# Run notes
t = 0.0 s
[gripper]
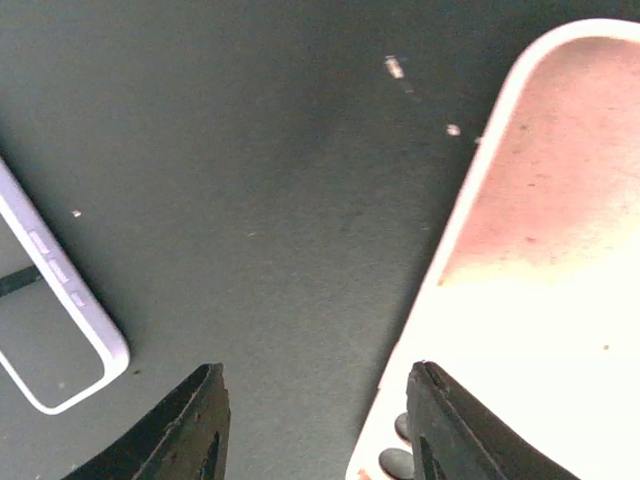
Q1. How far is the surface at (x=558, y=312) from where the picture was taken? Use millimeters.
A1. 110

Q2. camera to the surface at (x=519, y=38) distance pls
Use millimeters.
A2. 98

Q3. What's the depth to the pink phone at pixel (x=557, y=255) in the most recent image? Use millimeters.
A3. 106

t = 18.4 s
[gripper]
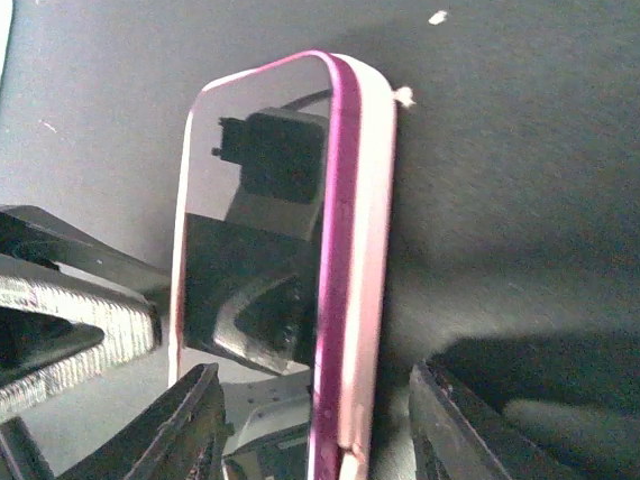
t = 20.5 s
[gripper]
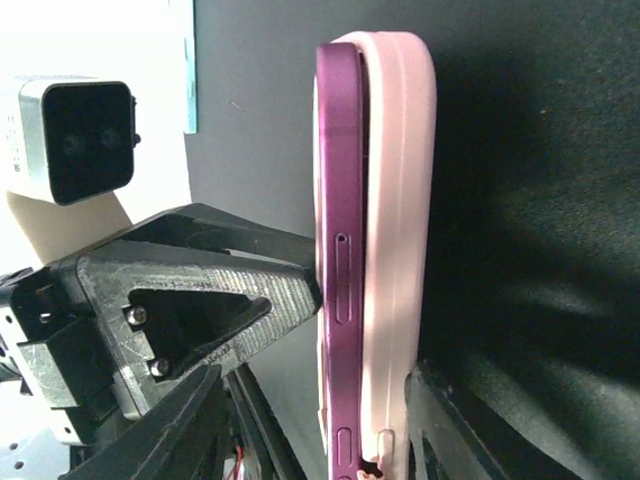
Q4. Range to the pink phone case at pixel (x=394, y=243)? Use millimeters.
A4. 86

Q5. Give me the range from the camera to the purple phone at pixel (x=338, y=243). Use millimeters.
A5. 90

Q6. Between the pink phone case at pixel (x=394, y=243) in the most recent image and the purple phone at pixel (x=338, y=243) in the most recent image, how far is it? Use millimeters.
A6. 11

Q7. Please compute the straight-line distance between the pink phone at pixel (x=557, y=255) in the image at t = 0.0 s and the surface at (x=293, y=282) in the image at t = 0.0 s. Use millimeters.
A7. 75

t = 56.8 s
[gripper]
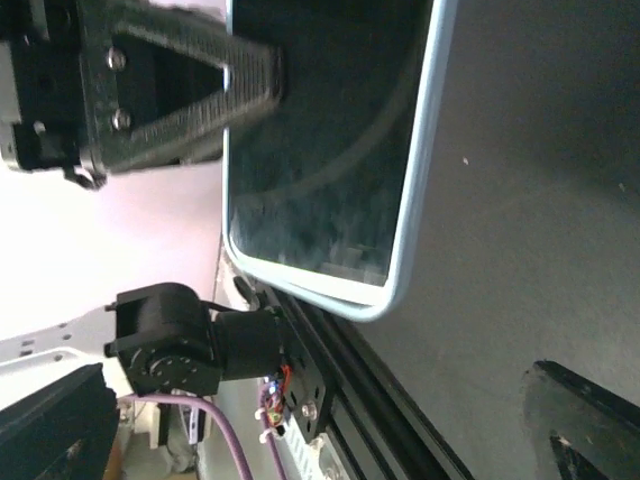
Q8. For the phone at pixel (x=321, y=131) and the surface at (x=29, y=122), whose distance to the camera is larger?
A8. surface at (x=29, y=122)

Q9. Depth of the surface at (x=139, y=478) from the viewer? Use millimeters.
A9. 1310

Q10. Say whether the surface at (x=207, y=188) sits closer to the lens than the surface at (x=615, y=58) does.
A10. no

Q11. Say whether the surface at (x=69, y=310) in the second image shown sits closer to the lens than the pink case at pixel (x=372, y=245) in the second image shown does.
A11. no

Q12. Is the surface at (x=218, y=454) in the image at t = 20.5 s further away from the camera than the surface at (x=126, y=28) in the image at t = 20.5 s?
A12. no

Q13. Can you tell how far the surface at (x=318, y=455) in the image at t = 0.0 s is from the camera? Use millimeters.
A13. 164

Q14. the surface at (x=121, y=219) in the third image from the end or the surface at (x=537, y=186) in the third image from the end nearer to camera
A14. surface at (x=537, y=186) in the third image from the end

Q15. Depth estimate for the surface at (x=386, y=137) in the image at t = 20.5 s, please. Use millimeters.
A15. 79

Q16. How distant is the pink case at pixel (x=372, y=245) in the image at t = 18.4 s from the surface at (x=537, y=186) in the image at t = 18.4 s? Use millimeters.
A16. 34

